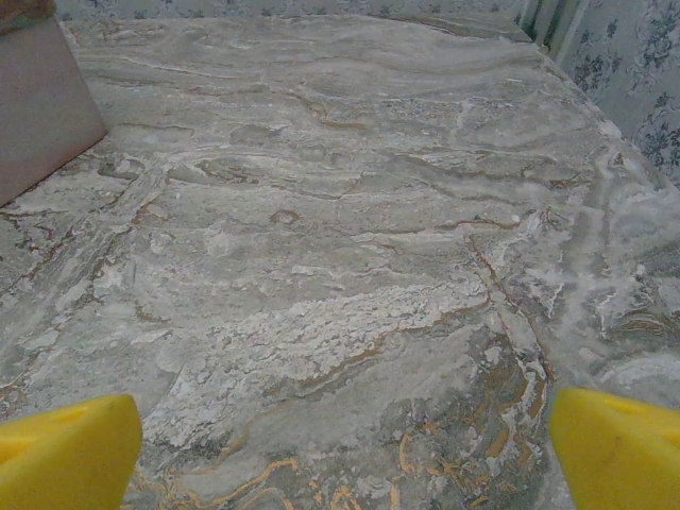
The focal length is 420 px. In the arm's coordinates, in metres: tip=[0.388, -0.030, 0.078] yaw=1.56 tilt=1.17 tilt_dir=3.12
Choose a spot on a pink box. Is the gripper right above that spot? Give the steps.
Pink box: at (50, 119)
Going straight down, the gripper lands at: (341, 483)
Gap right in the image ≈ -0.157 m
Gap up in the image ≈ 0.170 m
Image right, in the arm's axes = (cos(yaw), sin(yaw)) = (cos(1.56), sin(1.56)) = (0.011, 1.000)
Image up, in the arm's axes = (-sin(yaw), cos(yaw)) = (-1.000, 0.011)
Move = gap right × image right + gap up × image up = -0.157 × (0.011, 1.000) + 0.170 × (-1.000, 0.011) = (-0.172, -0.155) m
Target = tip + move = (0.388, -0.030) + (-0.172, -0.155) = (0.216, -0.185) m
Distance to move = √((-0.172)² + (-0.155)²) = 0.232 m
Lined up (within 0.02 m)? 0.232 ≥ 0.02, so no
